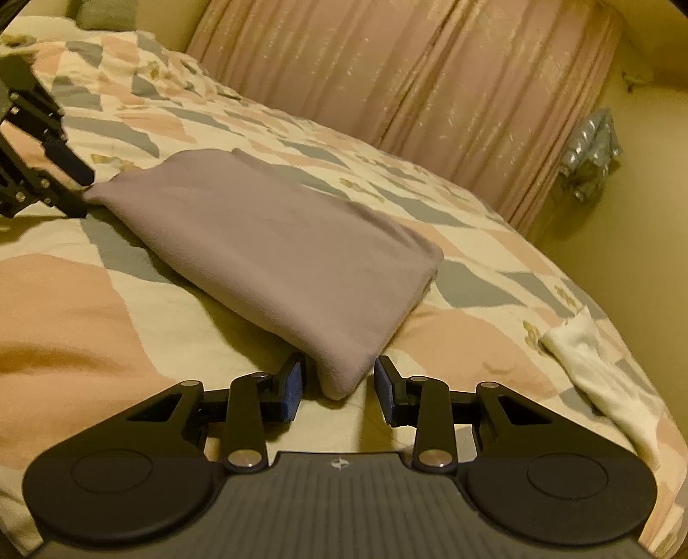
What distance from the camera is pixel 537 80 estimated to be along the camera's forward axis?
147.7 centimetres

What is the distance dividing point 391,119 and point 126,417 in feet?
6.72

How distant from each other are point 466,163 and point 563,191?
0.78 metres

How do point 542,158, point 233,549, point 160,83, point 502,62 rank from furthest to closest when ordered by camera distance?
point 542,158 → point 502,62 → point 160,83 → point 233,549

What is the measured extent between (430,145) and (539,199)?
870mm

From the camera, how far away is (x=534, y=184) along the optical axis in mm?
1832

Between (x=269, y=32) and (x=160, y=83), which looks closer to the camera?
(x=160, y=83)

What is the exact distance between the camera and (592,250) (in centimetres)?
165.7

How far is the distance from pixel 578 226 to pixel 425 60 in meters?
1.57

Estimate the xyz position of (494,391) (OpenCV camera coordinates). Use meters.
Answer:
(0.045, 0.029, 0.083)

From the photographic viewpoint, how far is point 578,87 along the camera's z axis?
141.3 cm

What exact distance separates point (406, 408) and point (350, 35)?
215.0 centimetres

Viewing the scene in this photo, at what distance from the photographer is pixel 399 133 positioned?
1.80m

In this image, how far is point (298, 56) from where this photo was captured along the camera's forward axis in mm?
1603

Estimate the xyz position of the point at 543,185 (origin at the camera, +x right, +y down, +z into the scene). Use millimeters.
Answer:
(1400, -742, 1815)

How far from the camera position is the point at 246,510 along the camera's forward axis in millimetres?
43

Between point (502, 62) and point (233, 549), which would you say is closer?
point (233, 549)

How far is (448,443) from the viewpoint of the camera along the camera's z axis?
6.2cm

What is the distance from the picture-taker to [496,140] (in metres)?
1.76

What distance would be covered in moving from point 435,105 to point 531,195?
0.90m

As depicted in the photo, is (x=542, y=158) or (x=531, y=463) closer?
(x=531, y=463)

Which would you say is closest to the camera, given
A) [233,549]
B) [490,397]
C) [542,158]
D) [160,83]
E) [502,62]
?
[233,549]

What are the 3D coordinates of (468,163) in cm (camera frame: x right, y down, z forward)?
(83.0, -84.1, 186.6)
